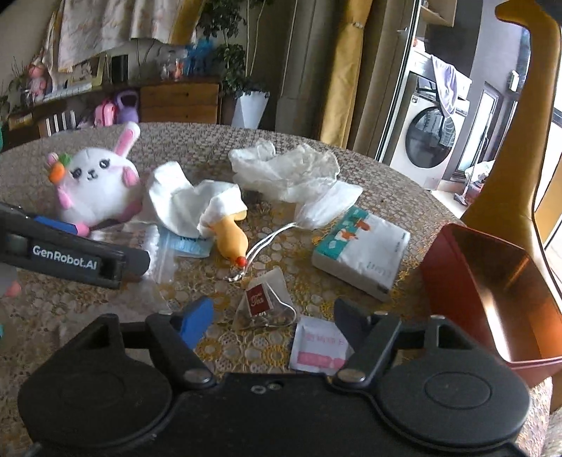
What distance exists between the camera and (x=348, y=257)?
0.242 meters

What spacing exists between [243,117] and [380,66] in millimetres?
897

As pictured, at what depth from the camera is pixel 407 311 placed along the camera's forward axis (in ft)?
0.746

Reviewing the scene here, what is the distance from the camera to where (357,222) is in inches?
11.38

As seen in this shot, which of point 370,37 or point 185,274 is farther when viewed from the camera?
point 370,37

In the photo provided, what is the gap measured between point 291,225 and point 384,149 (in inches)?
59.07

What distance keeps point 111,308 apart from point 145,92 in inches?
62.26

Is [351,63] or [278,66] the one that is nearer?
[351,63]

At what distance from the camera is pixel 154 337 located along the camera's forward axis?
0.072 meters

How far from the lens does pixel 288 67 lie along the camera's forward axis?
1.374 metres

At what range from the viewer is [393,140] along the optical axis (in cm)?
147.3

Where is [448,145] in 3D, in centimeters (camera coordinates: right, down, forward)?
(128.2, -71.1, 155.7)

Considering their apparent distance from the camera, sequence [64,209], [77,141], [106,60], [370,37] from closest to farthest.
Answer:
[64,209], [77,141], [370,37], [106,60]

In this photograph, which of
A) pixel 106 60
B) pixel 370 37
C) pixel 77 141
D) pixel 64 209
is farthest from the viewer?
pixel 106 60

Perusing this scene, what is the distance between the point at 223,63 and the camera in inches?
54.77

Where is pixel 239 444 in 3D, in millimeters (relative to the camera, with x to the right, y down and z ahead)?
(-7, 38, 37)

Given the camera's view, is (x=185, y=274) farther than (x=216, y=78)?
No

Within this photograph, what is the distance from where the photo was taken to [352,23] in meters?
1.016

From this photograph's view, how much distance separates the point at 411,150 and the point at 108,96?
210.4 centimetres

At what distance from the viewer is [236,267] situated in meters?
0.241

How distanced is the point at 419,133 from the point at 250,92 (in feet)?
3.719

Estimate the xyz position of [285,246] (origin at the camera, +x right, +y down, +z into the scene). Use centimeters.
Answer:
(0.8, 0.7, 27.2)

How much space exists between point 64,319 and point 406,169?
1922 mm
